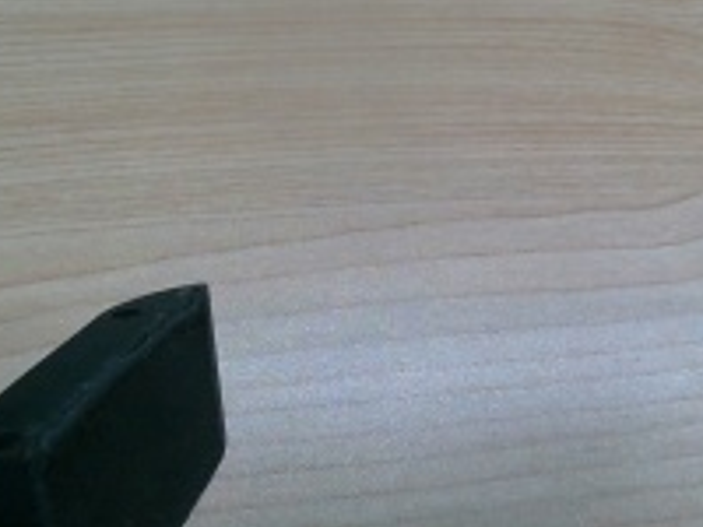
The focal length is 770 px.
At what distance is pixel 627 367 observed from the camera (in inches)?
5.42

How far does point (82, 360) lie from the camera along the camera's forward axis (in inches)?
3.13

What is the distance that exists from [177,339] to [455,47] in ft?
0.407

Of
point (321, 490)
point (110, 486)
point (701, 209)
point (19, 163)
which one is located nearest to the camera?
point (110, 486)

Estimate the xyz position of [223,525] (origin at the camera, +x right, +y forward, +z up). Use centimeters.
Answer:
(-2.1, 13.0, -4.4)

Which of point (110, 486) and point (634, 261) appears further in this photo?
point (634, 261)

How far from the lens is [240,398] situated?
0.142m

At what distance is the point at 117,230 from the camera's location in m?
0.165

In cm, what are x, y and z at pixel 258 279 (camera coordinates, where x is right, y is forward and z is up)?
(-1.8, 15.5, -0.3)

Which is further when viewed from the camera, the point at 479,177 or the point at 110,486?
the point at 479,177

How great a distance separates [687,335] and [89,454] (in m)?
0.111

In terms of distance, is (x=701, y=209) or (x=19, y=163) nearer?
(x=701, y=209)

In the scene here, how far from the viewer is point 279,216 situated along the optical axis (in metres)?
0.163

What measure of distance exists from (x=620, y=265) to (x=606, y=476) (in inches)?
1.74

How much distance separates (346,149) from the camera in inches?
6.75

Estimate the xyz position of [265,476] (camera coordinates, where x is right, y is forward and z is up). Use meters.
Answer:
(-0.014, 0.134, -0.037)

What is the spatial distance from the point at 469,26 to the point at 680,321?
92 mm

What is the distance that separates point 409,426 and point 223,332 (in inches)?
1.59

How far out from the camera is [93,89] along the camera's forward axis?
18.7 centimetres

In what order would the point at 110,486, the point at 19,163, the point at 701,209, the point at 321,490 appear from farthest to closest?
the point at 19,163 > the point at 701,209 > the point at 321,490 > the point at 110,486

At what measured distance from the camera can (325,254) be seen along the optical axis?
0.157 meters

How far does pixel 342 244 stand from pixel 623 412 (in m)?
0.065

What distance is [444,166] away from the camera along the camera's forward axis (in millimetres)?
167
